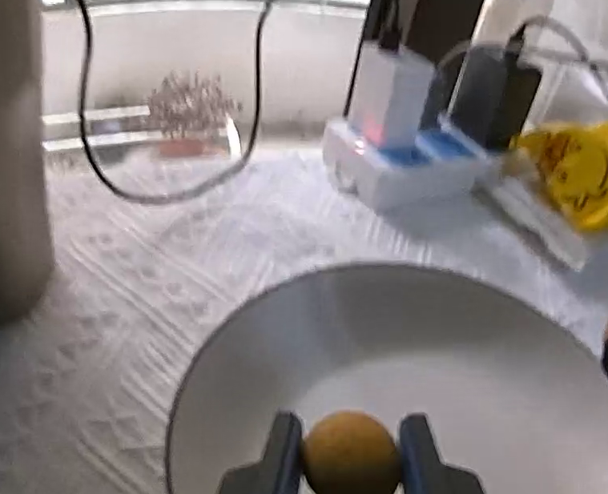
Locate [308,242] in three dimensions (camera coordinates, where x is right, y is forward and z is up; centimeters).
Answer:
(0.3, 26.1, 0.3)

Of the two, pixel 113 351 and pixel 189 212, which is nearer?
pixel 113 351

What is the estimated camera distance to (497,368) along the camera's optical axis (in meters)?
0.196

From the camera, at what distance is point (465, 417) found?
0.180 m

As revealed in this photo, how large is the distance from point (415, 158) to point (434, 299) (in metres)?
0.118

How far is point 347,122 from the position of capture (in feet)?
1.056

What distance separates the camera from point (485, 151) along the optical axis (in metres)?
0.319

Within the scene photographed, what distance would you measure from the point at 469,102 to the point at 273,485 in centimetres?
30.2

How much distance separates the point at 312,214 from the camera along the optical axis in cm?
28.1

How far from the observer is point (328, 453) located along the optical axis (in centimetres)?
10.1

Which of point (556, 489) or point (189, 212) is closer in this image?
point (556, 489)

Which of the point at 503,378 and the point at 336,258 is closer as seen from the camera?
the point at 503,378

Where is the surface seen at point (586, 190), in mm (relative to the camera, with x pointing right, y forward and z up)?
(173, 268, 39)

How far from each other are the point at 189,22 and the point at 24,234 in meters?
1.558

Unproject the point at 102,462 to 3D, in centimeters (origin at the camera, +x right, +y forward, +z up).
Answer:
(-7.3, 15.2, -7.4)

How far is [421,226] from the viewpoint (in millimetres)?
286

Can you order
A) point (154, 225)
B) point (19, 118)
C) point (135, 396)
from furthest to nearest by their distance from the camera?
point (154, 225) → point (135, 396) → point (19, 118)

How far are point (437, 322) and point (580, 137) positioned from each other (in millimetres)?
173

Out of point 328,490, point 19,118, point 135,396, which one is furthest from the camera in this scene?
point 135,396

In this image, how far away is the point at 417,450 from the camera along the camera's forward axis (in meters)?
0.096

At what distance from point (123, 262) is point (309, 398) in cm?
11.5

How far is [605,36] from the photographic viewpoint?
1.661 meters

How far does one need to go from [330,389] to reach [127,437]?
3.14 inches
